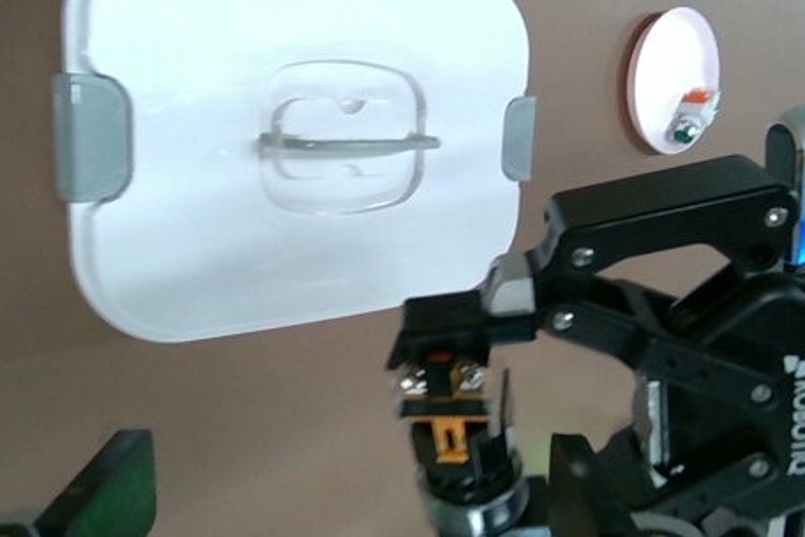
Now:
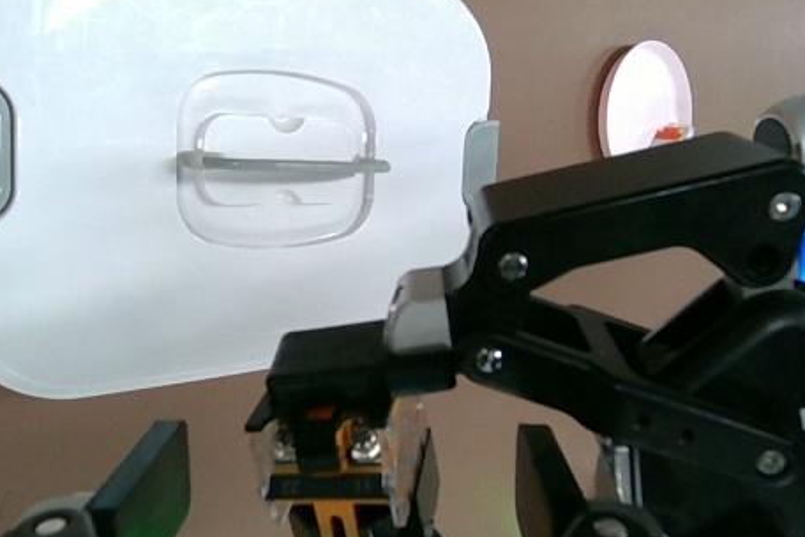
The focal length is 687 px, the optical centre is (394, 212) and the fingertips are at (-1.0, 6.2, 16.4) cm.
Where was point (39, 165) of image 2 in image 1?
[152, 149]
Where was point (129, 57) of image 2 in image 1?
[222, 54]
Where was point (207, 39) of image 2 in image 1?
[285, 35]
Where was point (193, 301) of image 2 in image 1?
[273, 261]
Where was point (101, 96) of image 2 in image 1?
[199, 88]
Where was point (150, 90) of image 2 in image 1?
[238, 82]
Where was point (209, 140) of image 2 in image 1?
[285, 122]
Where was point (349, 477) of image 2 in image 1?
[459, 402]
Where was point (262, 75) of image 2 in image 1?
[329, 64]
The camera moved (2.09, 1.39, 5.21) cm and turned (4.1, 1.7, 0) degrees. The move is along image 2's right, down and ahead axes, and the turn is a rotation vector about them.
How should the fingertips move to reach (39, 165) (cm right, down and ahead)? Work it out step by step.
In image 1: (152, 149)
Lens distortion: small
Corrected for the turn = (152, 149) rotated by (-4.1, -1.7, 0) degrees = (130, 198)
Parallax in x = 130 − 39 = 91 px
Pixels from centre = 130 − 394 = -264 px
Depth = (focal length × move right − pixels from centre × move ahead) ÷ parallax = (687 × 2.09 − (-264) × 5.21) ÷ 91 = (1435.83 − (-1375.44)) ÷ 91 = 2811.27 ÷ 91 = 30.9 cm
Right of the camera = (x − centre x) × depth ÷ focal length = (39 − 394) × 30.9 ÷ 687 = -16.0 cm
Down from the camera = (y − centre y) × depth ÷ focal length = (165 − 212) × 30.9 ÷ 687 = -2.1 cm
From the fingertips = (right, down, depth) − fingertips = (-16.0, -2.1, 30.9) − (-1.0, 6.2, 16.4) = (-15.0, -8.3, 14.5) cm
Would the fingertips close on that exact spot? no
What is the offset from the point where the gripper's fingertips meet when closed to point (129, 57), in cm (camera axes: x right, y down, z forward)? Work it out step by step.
In image 1: (222, 54)
Lens distortion: small
Corrected for the turn = (222, 54) rotated by (-4.1, -1.7, 0) degrees = (203, 104)
Parallax in x = 203 − 129 = 74 px
Pixels from centre = 203 − 394 = -191 px
Depth = (focal length × move right − pixels from centre × move ahead) ÷ parallax = (687 × 2.09 − (-191) × 5.21) ÷ 74 = (1435.83 − (-995.11)) ÷ 74 = 2430.94 ÷ 74 = 32.9 cm
Right of the camera = (x − centre x) × depth ÷ focal length = (129 − 394) × 32.9 ÷ 687 = -12.7 cm
Down from the camera = (y − centre y) × depth ÷ focal length = (57 − 212) × 32.9 ÷ 687 = -7.4 cm
From the fingertips = (right, down, depth) − fingertips = (-12.7, -7.4, 32.9) − (-1.0, 6.2, 16.4) = (-11.7, -13.6, 16.5) cm
Would the fingertips close on that exact spot? no
